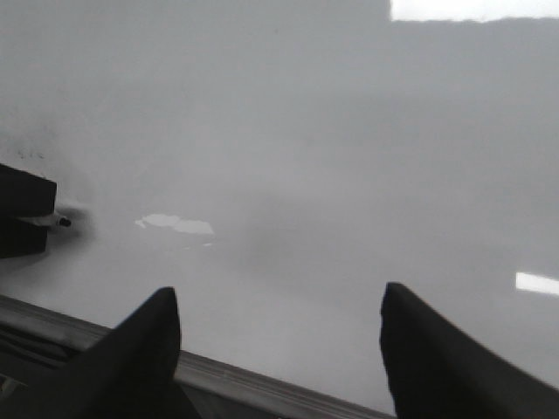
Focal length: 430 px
Looking at this photo, what's the depth of the point at (140,22)?
Answer:
29.1 centimeters
is the point at (155,47) further away than 15 centimeters from cam
Yes or no?
Answer:
yes
How far is the point at (140,22) from the point at (232,191)?
Answer:
13.4 centimeters
The point at (469,167) and the point at (122,386): which one is nearer to the camera?
Answer:
the point at (122,386)
